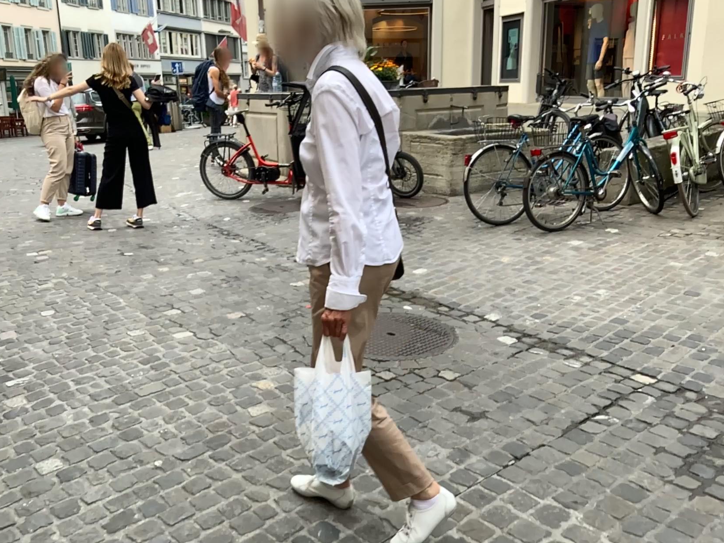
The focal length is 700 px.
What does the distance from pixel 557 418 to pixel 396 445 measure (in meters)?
1.18

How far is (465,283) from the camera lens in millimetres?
4687

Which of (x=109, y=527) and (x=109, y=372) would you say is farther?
(x=109, y=372)

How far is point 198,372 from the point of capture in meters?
3.34

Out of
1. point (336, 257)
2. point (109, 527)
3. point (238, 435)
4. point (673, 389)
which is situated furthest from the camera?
point (673, 389)

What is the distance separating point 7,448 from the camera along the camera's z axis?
2710 millimetres

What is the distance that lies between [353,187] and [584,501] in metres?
1.33

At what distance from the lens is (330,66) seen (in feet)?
5.75

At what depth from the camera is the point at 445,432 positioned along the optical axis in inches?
109

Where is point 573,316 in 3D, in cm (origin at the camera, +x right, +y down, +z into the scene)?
(121, 26, 407)

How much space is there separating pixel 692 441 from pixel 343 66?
199 centimetres

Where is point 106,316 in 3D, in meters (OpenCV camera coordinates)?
(-1.53, 0.27, 4.17)

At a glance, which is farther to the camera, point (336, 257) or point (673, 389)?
point (673, 389)

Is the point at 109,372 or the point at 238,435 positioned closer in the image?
the point at 238,435

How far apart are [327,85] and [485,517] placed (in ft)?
4.59

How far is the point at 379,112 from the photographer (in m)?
1.82

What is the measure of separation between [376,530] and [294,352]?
1.56 m

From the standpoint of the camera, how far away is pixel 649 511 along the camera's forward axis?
226 centimetres

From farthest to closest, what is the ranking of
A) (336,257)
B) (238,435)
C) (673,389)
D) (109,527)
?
(673,389)
(238,435)
(109,527)
(336,257)

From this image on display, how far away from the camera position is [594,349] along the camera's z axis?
3625 millimetres

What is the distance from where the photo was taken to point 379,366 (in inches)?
134

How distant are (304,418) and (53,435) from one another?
1.52 m

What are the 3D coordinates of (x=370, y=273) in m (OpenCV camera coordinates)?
(0.02, 0.01, 1.88)
